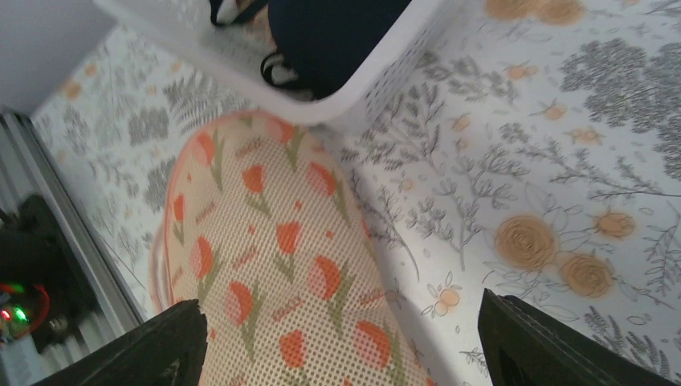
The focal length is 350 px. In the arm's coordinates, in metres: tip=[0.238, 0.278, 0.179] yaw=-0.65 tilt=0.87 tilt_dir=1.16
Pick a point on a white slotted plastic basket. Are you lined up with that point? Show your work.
White slotted plastic basket: at (237, 72)
Spot straight below the gripper: (418, 330)
Error right in the picture ~ -0.098 m
Error up in the picture ~ 0.165 m
Picture right, in the arm's axes = (cos(yaw), sin(yaw)) = (cos(-0.65), sin(-0.65)) = (0.796, -0.605)
Picture up, in the arm's axes = (-sin(yaw), cos(yaw)) = (0.605, 0.796)
Move = error right * picture right + error up * picture up = -0.098 * (0.796, -0.605) + 0.165 * (0.605, 0.796) = (0.022, 0.191) m
Target = tip + move = (0.238, 0.278) + (0.022, 0.191) = (0.260, 0.469) m
Length of the move = sqrt(0.022**2 + 0.191**2) = 0.192 m
Lined up (within 0.02 m)? 0.192 >= 0.02, so no
